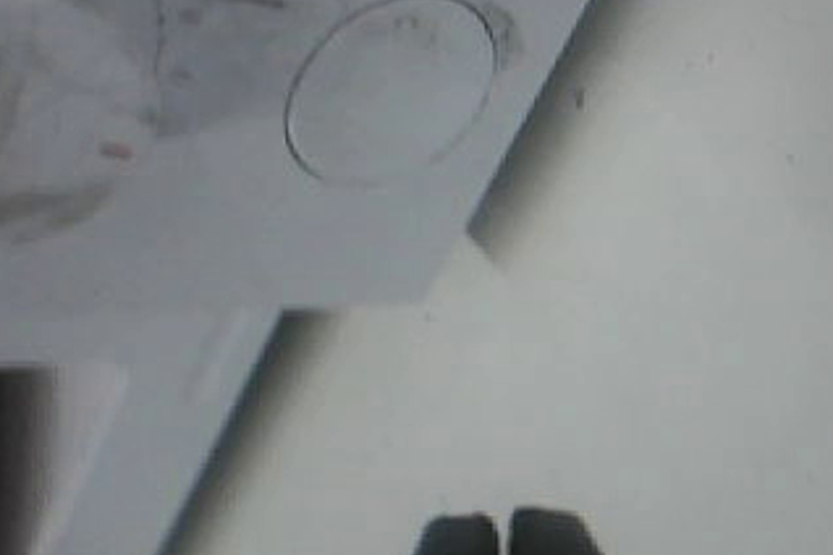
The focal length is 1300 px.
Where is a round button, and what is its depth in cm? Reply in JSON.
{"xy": [396, 92], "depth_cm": 19.9}
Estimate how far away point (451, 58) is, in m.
0.201
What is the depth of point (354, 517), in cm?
28.6
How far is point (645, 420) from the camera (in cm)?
22.1
